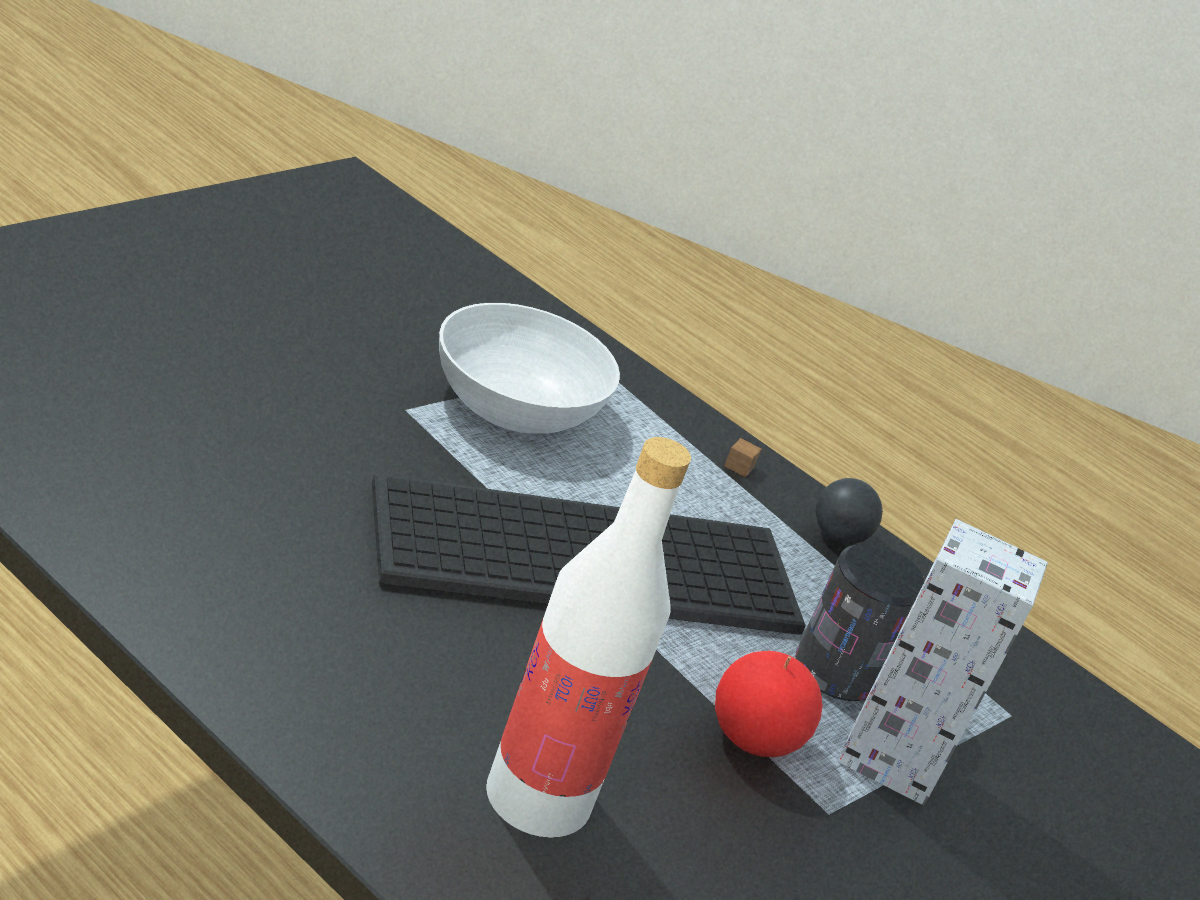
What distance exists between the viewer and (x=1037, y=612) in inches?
126.77

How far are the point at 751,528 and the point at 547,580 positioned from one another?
229 mm

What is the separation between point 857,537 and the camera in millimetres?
1559

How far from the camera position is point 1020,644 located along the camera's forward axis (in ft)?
5.039

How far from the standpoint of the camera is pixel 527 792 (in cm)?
116.7

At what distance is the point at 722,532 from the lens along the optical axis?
4.973ft

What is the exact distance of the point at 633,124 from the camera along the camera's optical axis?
4000 millimetres

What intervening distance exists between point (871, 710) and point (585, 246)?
8.880ft

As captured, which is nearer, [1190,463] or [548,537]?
[548,537]

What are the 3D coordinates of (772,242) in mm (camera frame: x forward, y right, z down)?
(4041, 400, -482)

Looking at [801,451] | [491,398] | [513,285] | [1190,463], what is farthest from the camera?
[1190,463]

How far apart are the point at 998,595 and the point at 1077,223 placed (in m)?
2.776

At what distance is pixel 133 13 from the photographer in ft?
13.861

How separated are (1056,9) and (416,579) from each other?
2.712m

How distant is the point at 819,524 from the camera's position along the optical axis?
5.164 ft

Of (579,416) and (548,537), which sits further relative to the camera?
(579,416)

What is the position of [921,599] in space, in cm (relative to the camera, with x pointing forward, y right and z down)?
(124.6, 23.0, 10.7)
